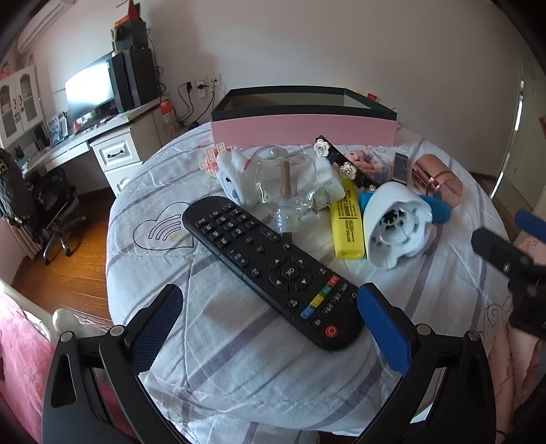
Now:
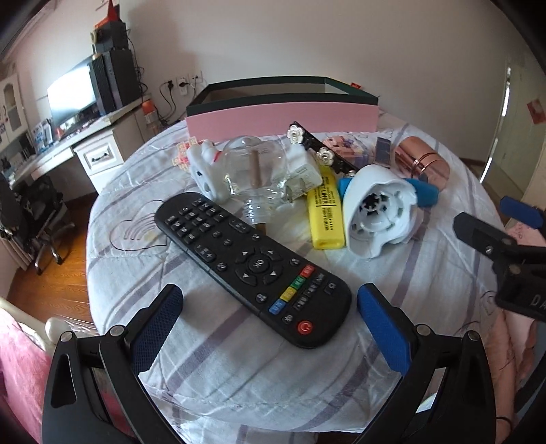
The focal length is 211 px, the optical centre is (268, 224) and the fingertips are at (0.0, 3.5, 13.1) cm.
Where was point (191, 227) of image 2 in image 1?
[222, 232]
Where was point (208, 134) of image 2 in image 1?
[232, 140]
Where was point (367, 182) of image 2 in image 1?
[388, 199]
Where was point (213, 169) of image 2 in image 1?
[243, 176]
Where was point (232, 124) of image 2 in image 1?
[255, 131]
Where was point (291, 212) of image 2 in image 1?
[315, 223]
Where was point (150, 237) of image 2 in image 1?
[176, 238]
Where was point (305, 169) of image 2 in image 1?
[331, 182]
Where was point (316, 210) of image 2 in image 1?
[339, 222]
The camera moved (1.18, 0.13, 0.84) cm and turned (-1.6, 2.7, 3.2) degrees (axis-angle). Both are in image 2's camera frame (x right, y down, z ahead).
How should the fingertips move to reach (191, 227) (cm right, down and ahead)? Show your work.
Match in image 1: (222, 232)
Lens distortion: too large to triangulate
Depth ~ 13.0 cm
Right of the camera ~ -5.0 cm
Down from the camera ~ 0.2 cm
From the fingertips = (right, down, depth) - fingertips = (-5.0, 0.2, 13.0) - (0.0, 3.5, 13.1) = (-5.0, -3.3, -0.1) cm
Is that point where the fingertips would close? no
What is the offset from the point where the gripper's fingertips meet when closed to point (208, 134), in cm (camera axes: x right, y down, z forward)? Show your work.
Match in image 1: (232, 140)
Lens distortion: small
Corrected for the turn = (232, 140) rotated by (1.6, -2.7, -3.2) degrees = (216, 135)
Parallax in x = 216 - 208 = 8 px, too small to triangulate
Depth ~ 25.8 cm
Right of the camera ~ -8.1 cm
Down from the camera ~ -12.2 cm
From the fingertips = (right, down, depth) - fingertips = (-8.1, -12.2, 25.8) - (0.0, 3.5, 13.1) = (-8.1, -15.7, 12.7) cm
Is that point where the fingertips would close? no
